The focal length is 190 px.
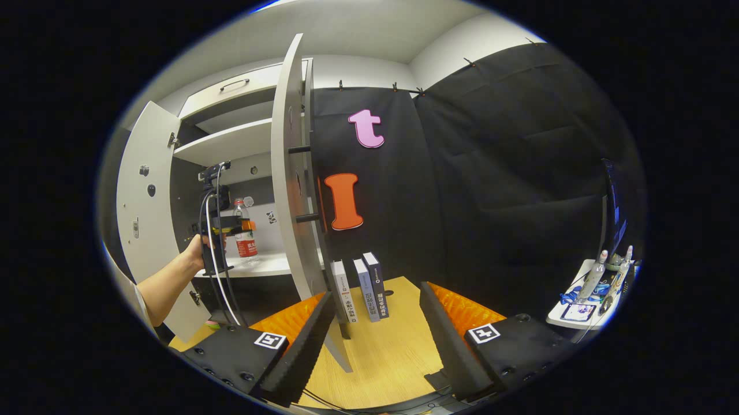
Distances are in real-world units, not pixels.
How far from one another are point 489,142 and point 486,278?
2.664 feet

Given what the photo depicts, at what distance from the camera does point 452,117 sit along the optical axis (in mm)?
869

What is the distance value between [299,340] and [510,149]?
978mm

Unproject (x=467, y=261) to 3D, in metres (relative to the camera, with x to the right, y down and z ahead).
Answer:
(0.554, 0.322, 0.913)

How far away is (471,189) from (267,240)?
1010 millimetres

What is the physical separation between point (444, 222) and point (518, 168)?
1.816 ft

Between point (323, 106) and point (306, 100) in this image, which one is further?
point (323, 106)

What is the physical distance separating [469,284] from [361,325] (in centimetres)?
70.9

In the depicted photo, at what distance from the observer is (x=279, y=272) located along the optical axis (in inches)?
17.22

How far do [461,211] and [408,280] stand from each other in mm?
536

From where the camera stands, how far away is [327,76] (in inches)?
36.47

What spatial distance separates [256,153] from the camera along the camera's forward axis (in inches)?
24.59

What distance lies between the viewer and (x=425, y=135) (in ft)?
3.40

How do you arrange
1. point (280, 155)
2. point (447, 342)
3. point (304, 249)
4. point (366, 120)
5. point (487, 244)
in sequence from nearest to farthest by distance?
point (447, 342) → point (280, 155) → point (304, 249) → point (487, 244) → point (366, 120)

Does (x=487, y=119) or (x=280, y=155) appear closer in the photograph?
(x=280, y=155)

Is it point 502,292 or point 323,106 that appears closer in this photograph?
point 502,292

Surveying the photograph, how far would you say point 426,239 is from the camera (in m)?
1.01

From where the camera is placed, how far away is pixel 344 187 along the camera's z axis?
0.89m

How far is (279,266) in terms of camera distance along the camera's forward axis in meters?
0.47

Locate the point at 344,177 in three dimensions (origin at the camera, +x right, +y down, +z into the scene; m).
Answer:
(-0.127, -0.195, 0.891)

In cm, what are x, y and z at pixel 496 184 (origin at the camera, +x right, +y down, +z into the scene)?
(61.2, -15.3, 73.6)

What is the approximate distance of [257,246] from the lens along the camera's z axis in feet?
2.18

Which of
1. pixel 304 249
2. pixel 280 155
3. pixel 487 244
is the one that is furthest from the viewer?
pixel 487 244
